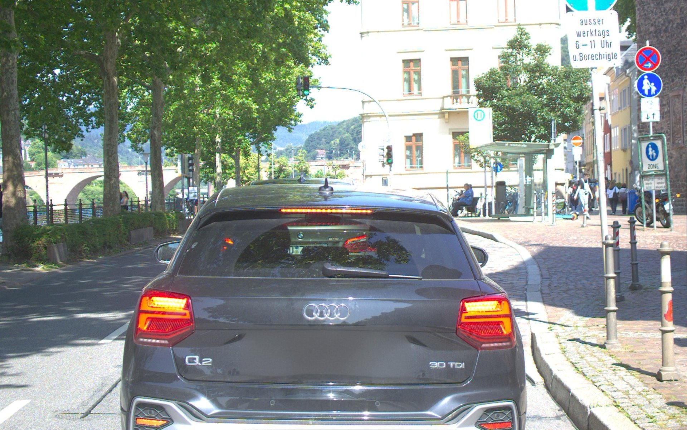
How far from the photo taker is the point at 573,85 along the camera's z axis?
4314 centimetres

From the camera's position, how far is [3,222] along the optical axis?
105 feet

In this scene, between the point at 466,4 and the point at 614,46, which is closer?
the point at 614,46

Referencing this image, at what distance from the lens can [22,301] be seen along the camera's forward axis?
17782 mm

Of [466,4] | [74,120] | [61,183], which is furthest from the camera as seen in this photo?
[466,4]

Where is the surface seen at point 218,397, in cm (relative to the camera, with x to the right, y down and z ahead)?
(-47, 71, 472)

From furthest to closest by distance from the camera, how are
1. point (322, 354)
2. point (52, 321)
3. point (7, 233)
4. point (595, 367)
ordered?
point (7, 233)
point (52, 321)
point (595, 367)
point (322, 354)

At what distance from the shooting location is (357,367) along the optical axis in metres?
5.09

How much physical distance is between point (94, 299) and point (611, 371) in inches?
403

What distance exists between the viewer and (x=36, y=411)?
821 cm

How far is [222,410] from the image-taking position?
16.0 ft

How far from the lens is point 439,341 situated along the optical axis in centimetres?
491

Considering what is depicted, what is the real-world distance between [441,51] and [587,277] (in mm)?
52048

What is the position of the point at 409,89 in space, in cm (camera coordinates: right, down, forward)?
(386, -677, 6900)

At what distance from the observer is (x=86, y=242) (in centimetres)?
2936

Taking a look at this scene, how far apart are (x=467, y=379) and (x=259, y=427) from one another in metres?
0.86

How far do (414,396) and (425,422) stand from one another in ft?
0.76

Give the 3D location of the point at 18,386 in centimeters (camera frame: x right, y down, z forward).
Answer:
(-248, 134, 942)

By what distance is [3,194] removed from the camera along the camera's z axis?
32.6 m

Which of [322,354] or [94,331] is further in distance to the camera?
[94,331]

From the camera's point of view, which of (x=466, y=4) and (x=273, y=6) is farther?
(x=466, y=4)

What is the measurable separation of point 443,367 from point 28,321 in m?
10.8

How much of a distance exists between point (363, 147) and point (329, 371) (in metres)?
64.3
